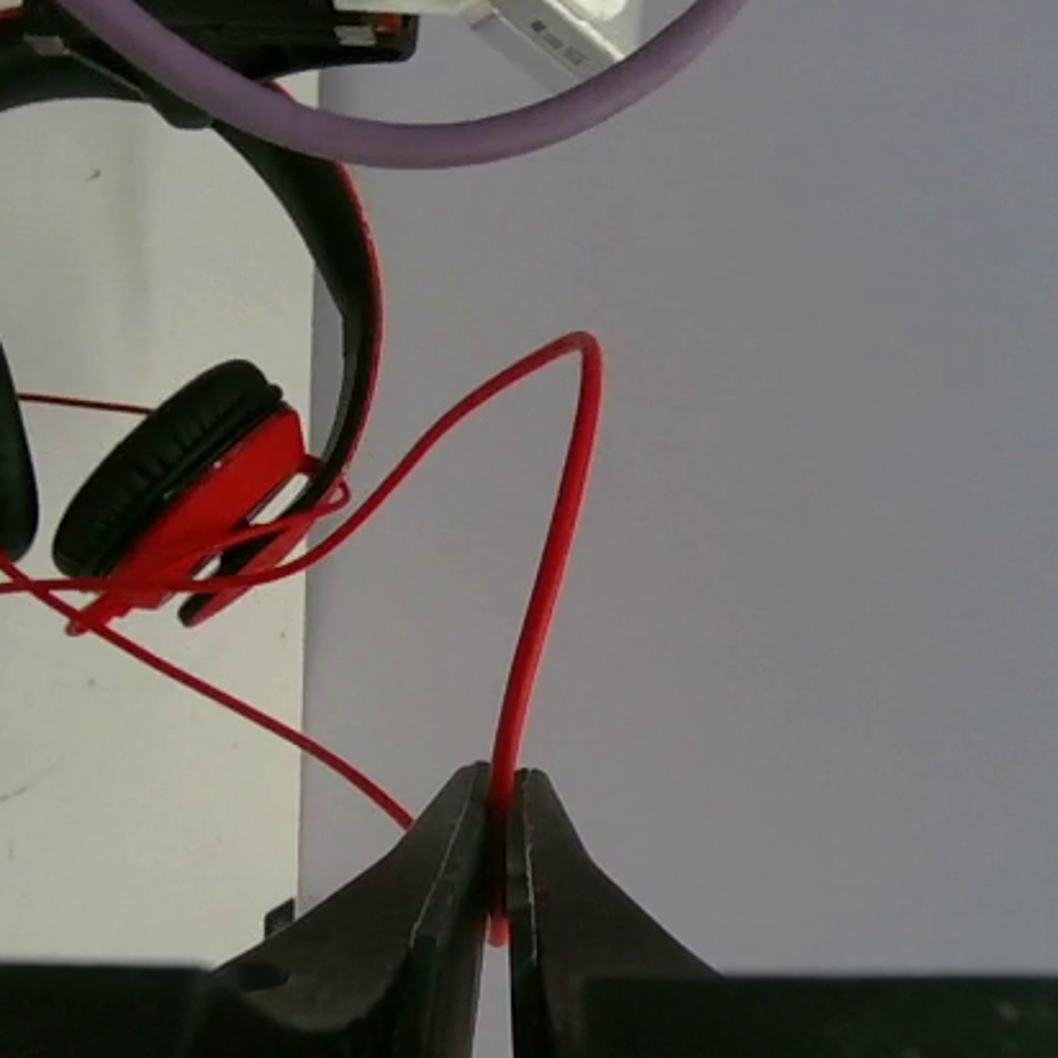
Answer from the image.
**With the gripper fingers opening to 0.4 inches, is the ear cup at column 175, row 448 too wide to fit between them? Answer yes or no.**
yes

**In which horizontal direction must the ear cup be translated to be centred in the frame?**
right

